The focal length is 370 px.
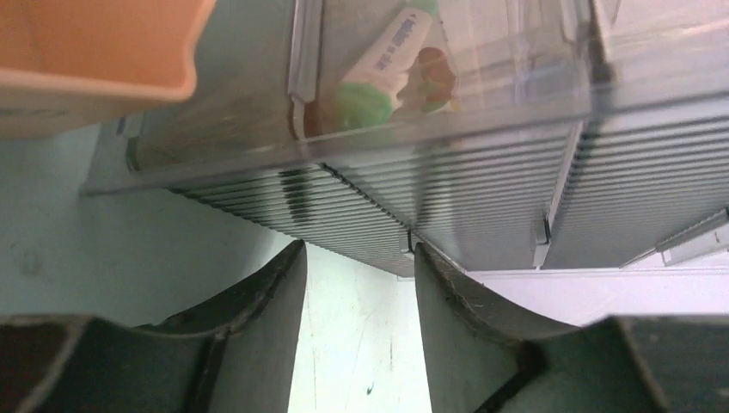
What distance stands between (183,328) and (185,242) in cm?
5.0

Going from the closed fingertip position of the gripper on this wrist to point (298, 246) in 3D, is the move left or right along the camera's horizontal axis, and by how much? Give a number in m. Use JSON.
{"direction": "left", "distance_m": 0.024}

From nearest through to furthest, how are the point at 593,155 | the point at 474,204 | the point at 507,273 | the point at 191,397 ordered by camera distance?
1. the point at 191,397
2. the point at 593,155
3. the point at 474,204
4. the point at 507,273

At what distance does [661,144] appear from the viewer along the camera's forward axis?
70mm

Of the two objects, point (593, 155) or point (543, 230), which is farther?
point (543, 230)

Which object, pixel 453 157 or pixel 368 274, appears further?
pixel 368 274

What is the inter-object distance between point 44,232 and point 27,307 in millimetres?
15

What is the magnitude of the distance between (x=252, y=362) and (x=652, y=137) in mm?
87

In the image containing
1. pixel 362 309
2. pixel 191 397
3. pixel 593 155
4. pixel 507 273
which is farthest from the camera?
pixel 507 273

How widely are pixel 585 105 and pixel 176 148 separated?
8.3cm

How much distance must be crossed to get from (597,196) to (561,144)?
4.2 centimetres

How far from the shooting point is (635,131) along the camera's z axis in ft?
0.213

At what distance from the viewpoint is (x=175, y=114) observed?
0.278 ft

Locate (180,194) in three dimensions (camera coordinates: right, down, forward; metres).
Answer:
(-0.054, -0.004, 0.107)

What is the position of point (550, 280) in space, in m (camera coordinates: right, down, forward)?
(0.133, 0.053, 0.265)

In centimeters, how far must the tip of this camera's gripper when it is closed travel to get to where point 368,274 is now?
9.9

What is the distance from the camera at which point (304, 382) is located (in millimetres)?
166

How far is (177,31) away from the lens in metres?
0.062

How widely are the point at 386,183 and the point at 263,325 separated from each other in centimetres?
4.4

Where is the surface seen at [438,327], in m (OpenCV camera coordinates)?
(0.020, 0.033, 0.101)

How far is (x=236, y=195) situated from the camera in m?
0.104

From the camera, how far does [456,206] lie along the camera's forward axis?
113 mm

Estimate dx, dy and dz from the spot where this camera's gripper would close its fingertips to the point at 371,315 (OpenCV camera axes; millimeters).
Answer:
(5, 54, 96)

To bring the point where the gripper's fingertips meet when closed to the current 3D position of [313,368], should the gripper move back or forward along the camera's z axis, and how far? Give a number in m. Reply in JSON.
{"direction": "forward", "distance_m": 0.024}

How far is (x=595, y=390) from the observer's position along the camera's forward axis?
3.9 cm

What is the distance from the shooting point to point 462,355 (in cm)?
7.7
